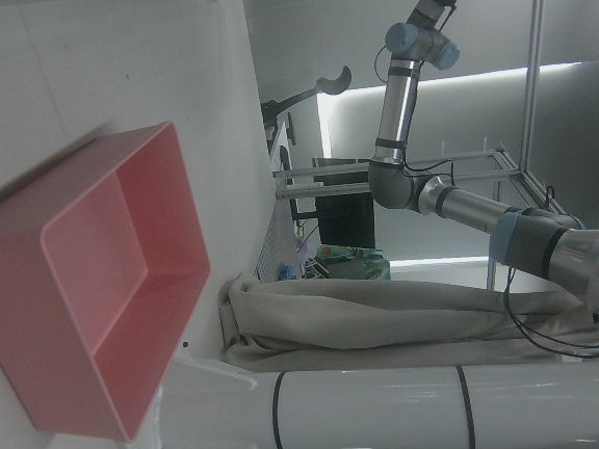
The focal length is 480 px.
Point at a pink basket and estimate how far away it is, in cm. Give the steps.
Pixel: (80, 276)
Edge pixels: (47, 173), (161, 379)
Apparent size = √((161 - 47)² + (379 - 173)²) = 235 px
Real size ≈ 25.5 cm
Depth = focal length · real size / apparent size = 480 · 25.5 / 235 = 52.1 cm
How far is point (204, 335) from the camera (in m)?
0.982
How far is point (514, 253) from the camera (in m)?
1.001
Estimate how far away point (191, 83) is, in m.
1.028
